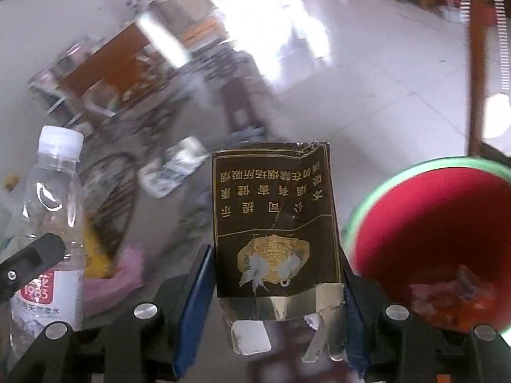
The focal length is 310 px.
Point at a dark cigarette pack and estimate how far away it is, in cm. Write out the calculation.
Pixel: (277, 232)
Opposite edges: (273, 143), (282, 321)
Size in pixels = sqrt((282 - 273)^2 + (321 - 143)^2) = 178 px
Physical size ≈ 6.5 cm
Depth = focal length * physical size / size in pixels = 310 * 6.5 / 178 = 11.3 cm
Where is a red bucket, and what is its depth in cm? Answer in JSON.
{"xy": [445, 232], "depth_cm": 37.7}
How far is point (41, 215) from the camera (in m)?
0.18
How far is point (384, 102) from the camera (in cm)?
144.3
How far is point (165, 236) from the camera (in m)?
0.36
